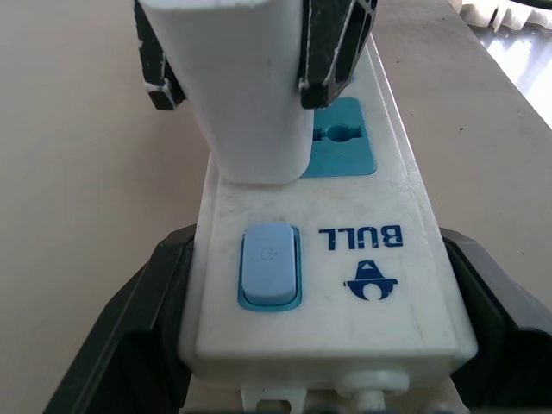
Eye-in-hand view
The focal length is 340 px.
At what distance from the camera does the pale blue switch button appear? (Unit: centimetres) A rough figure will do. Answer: around 7 cm
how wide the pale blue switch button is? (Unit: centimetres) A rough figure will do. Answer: around 1 cm
